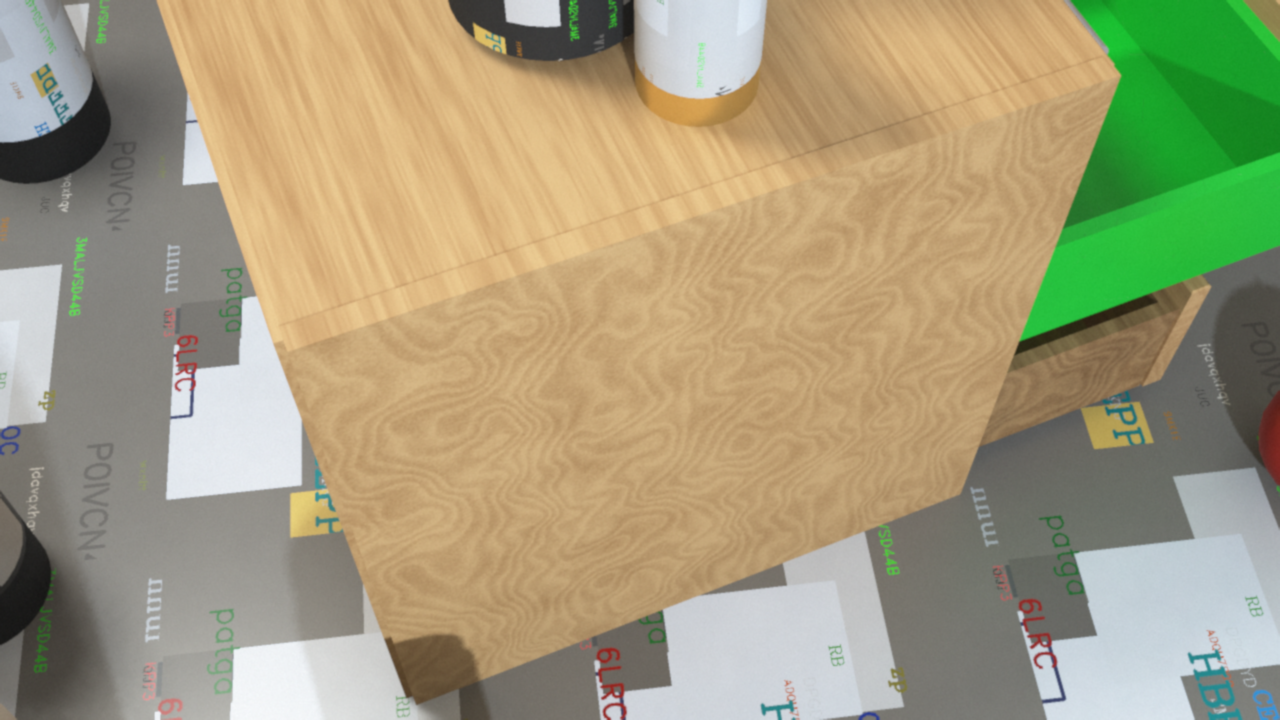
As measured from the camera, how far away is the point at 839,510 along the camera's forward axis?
78.3cm

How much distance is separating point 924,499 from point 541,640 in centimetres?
22.2

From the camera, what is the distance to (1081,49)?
0.562 metres

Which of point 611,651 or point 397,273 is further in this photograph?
point 611,651

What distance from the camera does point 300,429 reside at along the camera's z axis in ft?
2.809

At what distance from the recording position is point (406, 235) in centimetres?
51.5

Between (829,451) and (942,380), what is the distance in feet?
0.207

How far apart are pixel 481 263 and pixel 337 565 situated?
352mm

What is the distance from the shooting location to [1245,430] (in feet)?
2.806

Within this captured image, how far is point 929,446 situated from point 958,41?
258 mm

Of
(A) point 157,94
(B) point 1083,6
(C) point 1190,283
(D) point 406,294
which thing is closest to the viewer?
(D) point 406,294

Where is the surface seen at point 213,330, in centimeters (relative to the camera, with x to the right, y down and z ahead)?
(-25.3, -1.7, 89.3)

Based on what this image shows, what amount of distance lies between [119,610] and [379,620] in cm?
19.2

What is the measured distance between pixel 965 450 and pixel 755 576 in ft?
0.426

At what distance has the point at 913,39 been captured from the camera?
1.853 feet

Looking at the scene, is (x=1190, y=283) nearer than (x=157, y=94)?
Yes

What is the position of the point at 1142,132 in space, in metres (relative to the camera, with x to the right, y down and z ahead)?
(0.273, -0.123, 0.817)

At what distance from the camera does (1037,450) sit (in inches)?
33.40

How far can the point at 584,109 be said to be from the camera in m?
0.546

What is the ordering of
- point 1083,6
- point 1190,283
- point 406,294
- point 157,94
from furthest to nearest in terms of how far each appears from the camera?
point 157,94
point 1083,6
point 1190,283
point 406,294

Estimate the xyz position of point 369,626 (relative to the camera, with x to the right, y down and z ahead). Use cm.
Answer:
(-14.2, 14.0, 79.2)

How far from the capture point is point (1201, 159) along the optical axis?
2.646ft

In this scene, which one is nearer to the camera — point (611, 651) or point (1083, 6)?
point (611, 651)
